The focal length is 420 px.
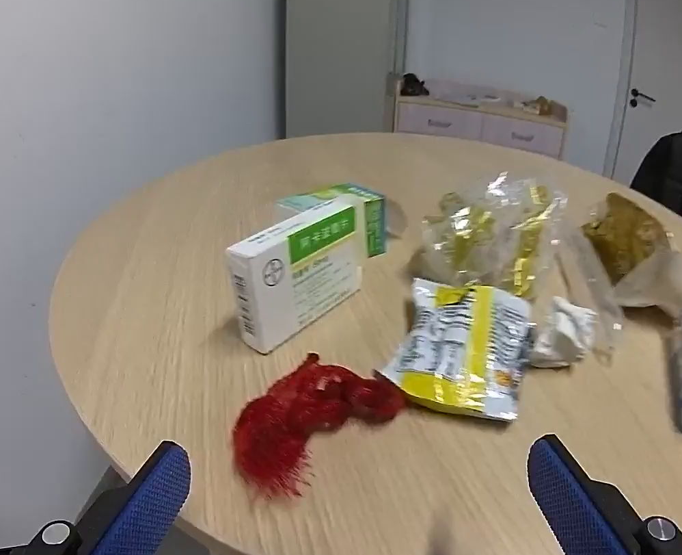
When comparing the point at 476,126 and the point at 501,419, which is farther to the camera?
the point at 476,126

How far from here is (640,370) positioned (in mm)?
211

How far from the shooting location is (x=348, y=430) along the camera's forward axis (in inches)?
7.22

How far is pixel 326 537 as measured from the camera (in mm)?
136

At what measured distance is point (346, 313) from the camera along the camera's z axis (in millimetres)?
265

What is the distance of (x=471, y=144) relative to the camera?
763mm

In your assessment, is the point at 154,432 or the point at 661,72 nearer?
the point at 154,432

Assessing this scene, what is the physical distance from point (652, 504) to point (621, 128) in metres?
2.510

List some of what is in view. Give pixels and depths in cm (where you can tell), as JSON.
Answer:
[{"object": "round wooden table", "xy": [197, 264], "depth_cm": 32.4}, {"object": "red mesh net", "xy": [302, 421]}, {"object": "crumpled white paper", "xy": [562, 329], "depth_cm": 20.3}]

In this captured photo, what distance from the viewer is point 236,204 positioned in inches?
17.50

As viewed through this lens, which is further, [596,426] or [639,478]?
[596,426]

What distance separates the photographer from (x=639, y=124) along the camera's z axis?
1869mm

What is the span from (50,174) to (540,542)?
2.755 ft

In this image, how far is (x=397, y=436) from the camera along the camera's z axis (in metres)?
0.180

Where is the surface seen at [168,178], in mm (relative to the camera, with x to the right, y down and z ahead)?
(-244, -145, 554)

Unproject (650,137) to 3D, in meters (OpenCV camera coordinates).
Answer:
(1.780, -0.887, 1.877)

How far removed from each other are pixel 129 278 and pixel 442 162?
47.8cm

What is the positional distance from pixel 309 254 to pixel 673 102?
2661 millimetres
